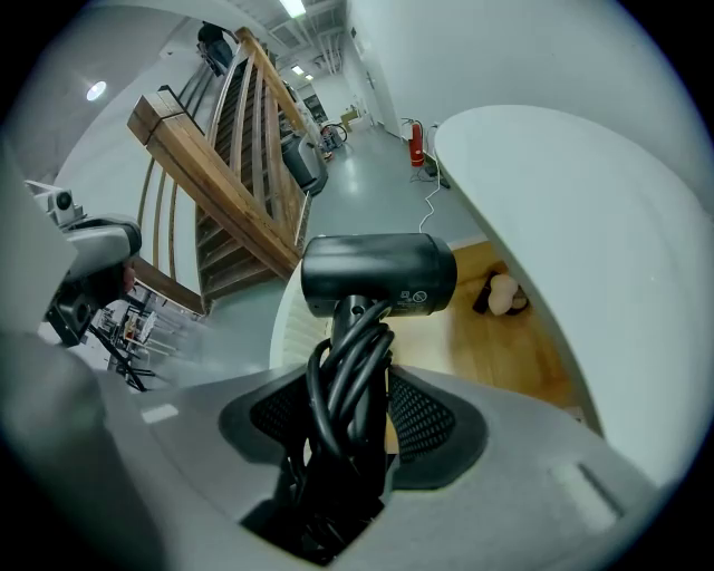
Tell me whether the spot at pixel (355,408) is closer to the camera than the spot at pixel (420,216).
Yes

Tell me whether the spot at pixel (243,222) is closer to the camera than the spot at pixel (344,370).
No

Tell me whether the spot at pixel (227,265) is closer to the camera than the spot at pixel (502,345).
No

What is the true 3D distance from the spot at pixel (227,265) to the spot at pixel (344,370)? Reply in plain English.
approx 72.3 inches

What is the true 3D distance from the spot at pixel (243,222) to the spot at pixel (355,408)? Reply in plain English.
Close to 33.5 inches.

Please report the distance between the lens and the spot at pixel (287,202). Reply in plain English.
The camera is 51.9 inches from the spot at pixel (287,202).

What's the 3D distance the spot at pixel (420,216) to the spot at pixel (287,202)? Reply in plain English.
Around 42.5 inches.

